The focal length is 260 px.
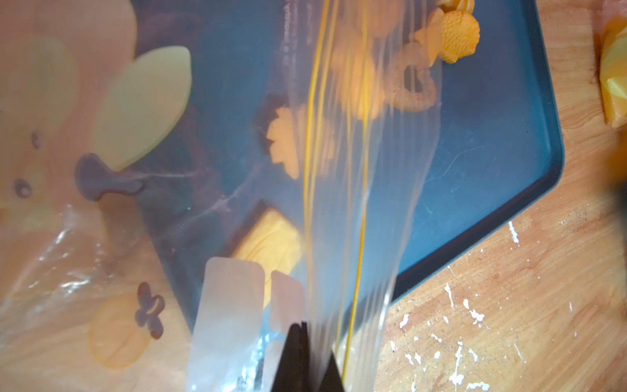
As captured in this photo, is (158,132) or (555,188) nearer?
(158,132)

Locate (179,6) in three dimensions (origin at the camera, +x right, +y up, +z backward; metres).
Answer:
(-0.074, 0.098, -0.140)

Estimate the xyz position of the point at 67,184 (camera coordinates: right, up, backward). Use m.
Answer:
(-0.120, 0.005, -0.126)

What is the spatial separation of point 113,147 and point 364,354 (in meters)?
0.210

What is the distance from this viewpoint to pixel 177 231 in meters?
0.144

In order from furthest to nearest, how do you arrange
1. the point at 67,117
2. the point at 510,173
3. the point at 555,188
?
the point at 555,188 > the point at 510,173 > the point at 67,117

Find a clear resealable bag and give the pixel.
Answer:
(357, 167)

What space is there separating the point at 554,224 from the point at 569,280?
7.1 centimetres

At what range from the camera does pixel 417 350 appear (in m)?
0.222

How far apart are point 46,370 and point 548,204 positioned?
0.435 meters

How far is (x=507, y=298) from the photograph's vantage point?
0.268 meters

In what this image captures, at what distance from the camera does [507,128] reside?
0.259 metres

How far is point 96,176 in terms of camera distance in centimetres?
13.0

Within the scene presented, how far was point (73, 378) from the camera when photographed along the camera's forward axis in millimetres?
131

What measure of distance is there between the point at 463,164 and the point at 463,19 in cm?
11.0

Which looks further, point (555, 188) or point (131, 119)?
point (555, 188)

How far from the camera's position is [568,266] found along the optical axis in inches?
12.29

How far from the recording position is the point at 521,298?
0.908 ft
